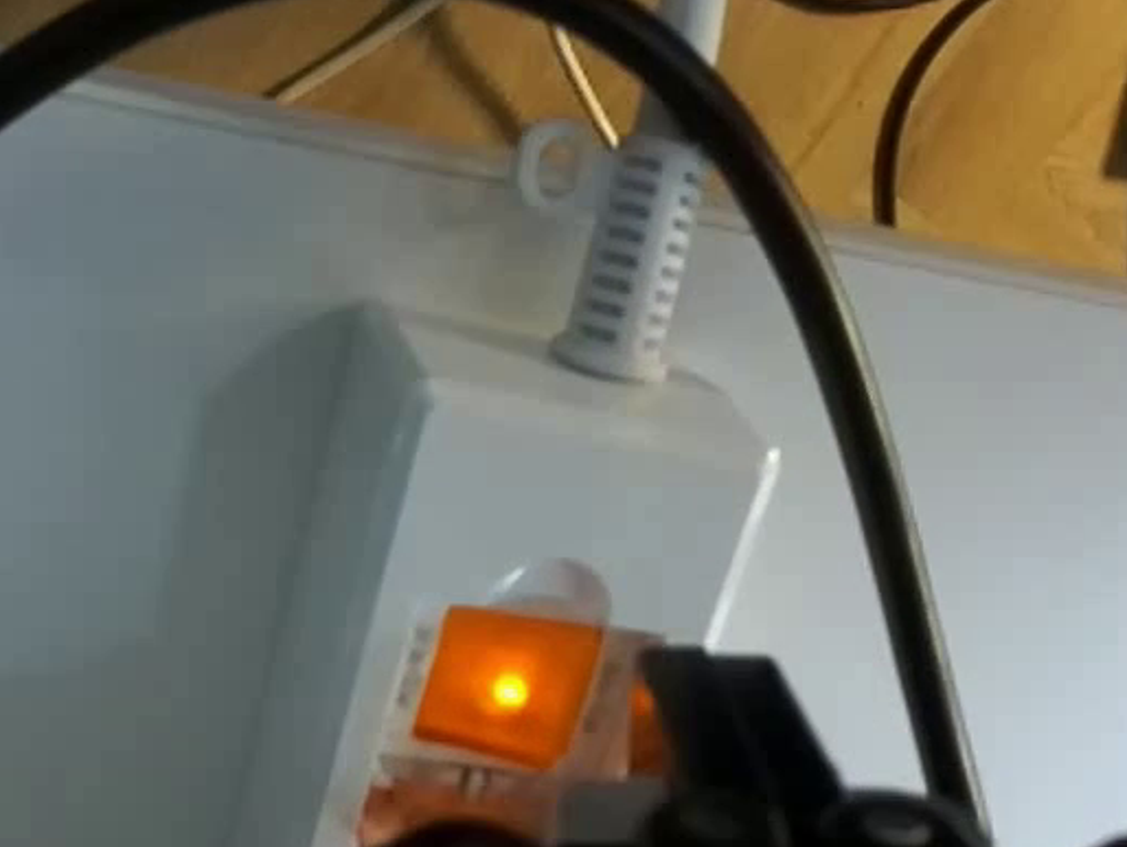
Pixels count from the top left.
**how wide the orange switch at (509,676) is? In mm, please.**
Side to side, the width of the orange switch at (509,676) is about 20mm.

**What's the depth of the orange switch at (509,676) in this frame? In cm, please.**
The orange switch at (509,676) sits 19.8cm from the camera.

